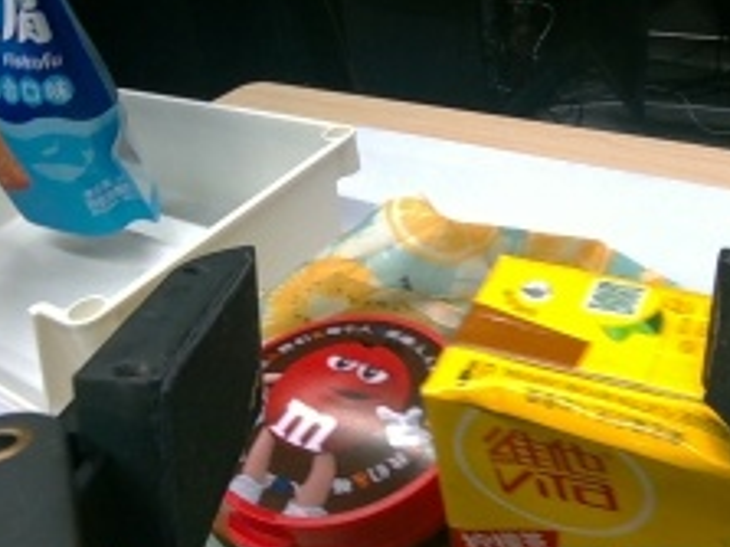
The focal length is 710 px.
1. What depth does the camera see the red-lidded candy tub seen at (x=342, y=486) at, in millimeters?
Roughly 149 millimetres
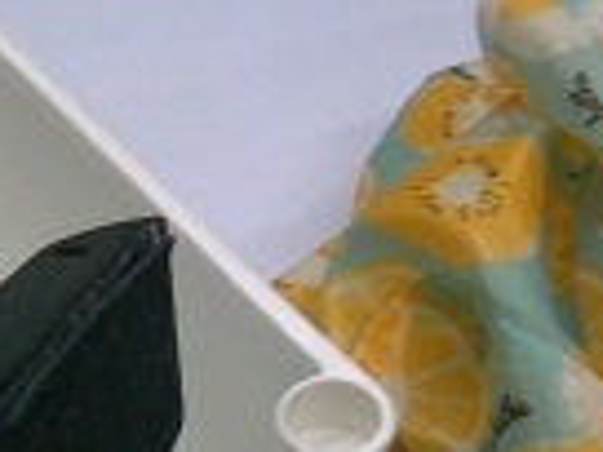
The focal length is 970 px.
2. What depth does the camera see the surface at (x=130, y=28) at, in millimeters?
Roughly 423 millimetres
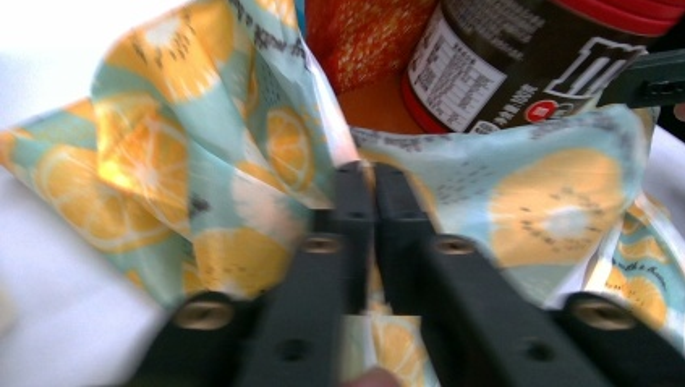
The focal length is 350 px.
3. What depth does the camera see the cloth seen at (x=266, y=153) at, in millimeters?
Roughly 107 millimetres
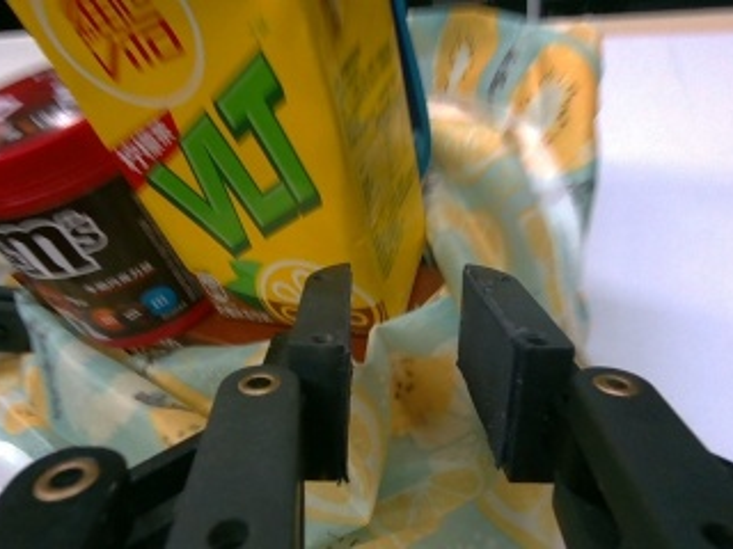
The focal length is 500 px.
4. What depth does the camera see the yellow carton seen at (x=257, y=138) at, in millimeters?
Roughly 105 millimetres
